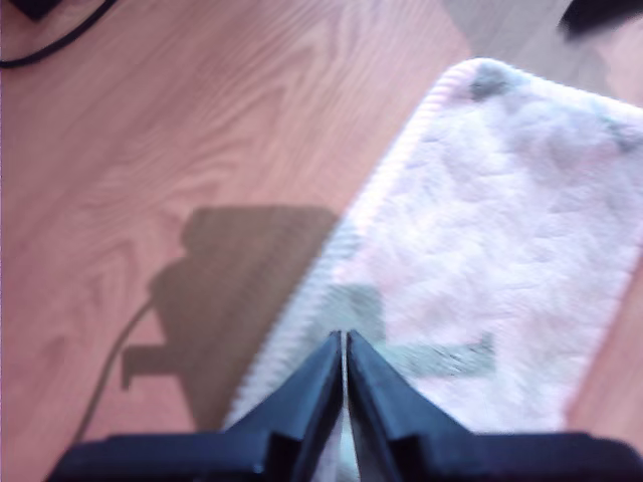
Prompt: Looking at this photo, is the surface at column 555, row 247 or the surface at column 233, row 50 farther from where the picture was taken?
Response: the surface at column 233, row 50

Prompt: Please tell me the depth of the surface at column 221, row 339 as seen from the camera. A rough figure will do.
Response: It's roughly 25 cm from the lens.

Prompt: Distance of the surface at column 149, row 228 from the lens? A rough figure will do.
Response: Approximately 27 cm.

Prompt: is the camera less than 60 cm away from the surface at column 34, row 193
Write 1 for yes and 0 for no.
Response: 1

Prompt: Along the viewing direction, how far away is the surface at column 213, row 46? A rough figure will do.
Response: Somewhere near 30 cm.

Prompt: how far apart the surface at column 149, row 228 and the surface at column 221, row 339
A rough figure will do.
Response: Looks like 8 cm.

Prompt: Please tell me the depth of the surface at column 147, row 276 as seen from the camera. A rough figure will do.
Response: 26 cm.

